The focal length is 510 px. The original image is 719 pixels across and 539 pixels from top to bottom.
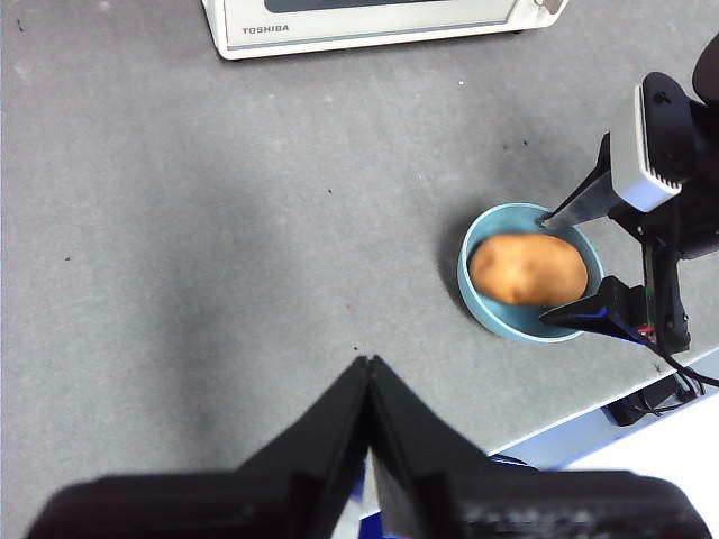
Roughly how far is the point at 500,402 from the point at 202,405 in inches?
9.18

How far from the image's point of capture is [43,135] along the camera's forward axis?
42.7 cm

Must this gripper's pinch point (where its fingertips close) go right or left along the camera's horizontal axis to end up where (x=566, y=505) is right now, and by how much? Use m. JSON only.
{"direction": "right", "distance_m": 0.019}

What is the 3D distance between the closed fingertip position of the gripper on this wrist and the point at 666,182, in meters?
0.25

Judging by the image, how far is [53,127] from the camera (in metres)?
0.43

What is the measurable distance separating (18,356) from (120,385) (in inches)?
2.90

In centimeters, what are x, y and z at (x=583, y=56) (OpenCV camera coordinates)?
(24.6, -24.4, 58.6)

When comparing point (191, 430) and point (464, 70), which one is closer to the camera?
point (191, 430)

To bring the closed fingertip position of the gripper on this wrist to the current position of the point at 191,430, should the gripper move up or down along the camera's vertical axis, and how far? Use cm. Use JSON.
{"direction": "down", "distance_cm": 8.5}

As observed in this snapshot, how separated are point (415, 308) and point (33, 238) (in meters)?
0.31

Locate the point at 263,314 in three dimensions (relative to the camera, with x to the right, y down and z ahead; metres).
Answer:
(-0.083, 0.036, 0.407)

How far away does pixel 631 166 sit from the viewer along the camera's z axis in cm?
29.8

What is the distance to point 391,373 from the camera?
11.9 centimetres

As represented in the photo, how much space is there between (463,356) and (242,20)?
1.109ft

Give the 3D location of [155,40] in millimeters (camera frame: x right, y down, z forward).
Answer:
(-200, -216, 483)

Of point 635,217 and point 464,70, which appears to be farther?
point 464,70

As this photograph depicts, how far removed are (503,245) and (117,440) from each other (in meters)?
0.32

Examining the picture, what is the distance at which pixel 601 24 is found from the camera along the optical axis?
61.2 cm

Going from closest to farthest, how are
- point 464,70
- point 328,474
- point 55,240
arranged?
1. point 328,474
2. point 55,240
3. point 464,70

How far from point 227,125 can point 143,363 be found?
0.728 ft

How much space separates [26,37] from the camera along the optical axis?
18.04 inches

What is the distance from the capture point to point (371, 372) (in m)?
0.12

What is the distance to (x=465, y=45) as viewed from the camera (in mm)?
557

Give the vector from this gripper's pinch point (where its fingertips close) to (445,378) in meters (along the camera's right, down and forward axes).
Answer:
(0.062, 0.059, 0.293)

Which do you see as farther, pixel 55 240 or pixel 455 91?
pixel 455 91

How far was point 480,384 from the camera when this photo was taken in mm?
420

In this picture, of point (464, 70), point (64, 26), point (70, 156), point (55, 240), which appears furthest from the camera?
point (464, 70)
